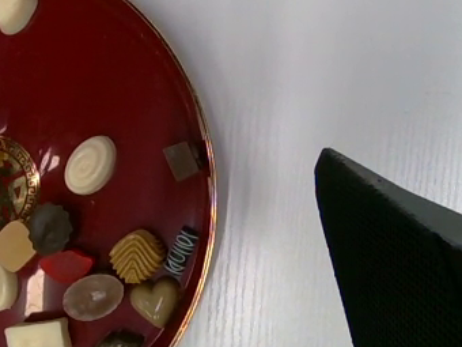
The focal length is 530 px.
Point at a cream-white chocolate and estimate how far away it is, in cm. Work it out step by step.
Position in the image: (31, 342)
Edge pixels: (7, 345), (69, 337)
Size in pixels = √((69 - 7)² + (345 - 337)²) = 63 px
Real size ≈ 3.9 cm
Distance from the camera = focal length · real size / size in pixels = 530 · 3.9 / 63 = 32.8 cm
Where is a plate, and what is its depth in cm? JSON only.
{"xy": [89, 71], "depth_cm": 33.7}
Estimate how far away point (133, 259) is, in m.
0.300
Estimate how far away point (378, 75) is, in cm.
29.9
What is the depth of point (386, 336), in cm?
10.4
